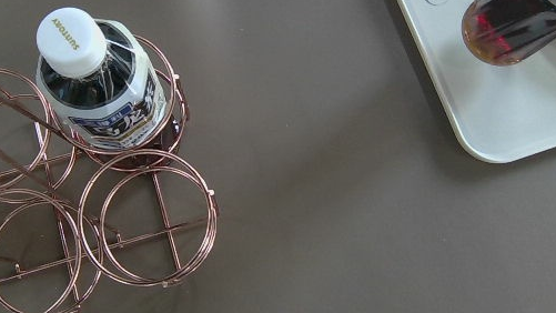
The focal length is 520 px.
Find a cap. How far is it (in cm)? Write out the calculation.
Position in the image: (70, 37)
Edge pixels: (48, 14), (95, 70)
Size in pixels = sqrt((95 - 48)^2 + (70 - 14)^2) = 73 px
Physical size: about 3.4 cm
Distance = focal length * physical size / size in pixels = 520 * 3.4 / 73 = 24.2 cm
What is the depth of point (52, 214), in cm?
44.4
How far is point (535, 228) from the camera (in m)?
0.434
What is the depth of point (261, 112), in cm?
46.2
